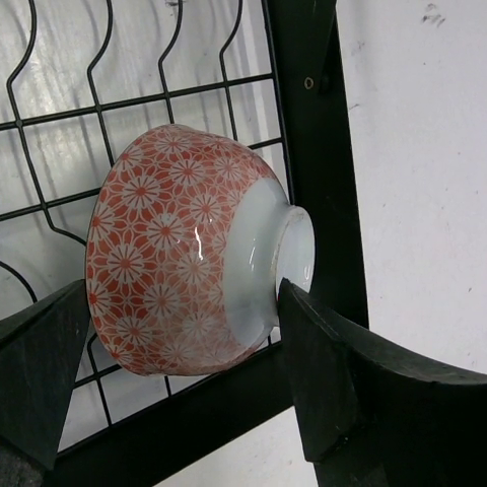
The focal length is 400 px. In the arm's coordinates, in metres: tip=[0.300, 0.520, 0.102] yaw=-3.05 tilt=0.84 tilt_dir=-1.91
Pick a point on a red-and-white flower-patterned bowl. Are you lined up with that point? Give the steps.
Red-and-white flower-patterned bowl: at (179, 254)
Spot straight below the gripper: (182, 290)
Gap right in the image ≈ -0.007 m
Gap up in the image ≈ 0.017 m
Image right, in the arm's axes = (cos(yaw), sin(yaw)) = (cos(-3.05), sin(-3.05)) = (-0.996, -0.091)
Image up, in the arm's axes = (-sin(yaw), cos(yaw)) = (0.091, -0.996)
Move = gap right × image right + gap up × image up = -0.007 × (-0.996, -0.091) + 0.017 × (0.091, -0.996) = (0.009, -0.016) m
Goal = tip + move = (0.300, 0.520) + (0.009, -0.016) = (0.309, 0.504) m
Distance to move = √(0.009² + (-0.016)²) = 0.018 m
Lined up (within 0.02 m)? 0.018 < 0.02, so yes
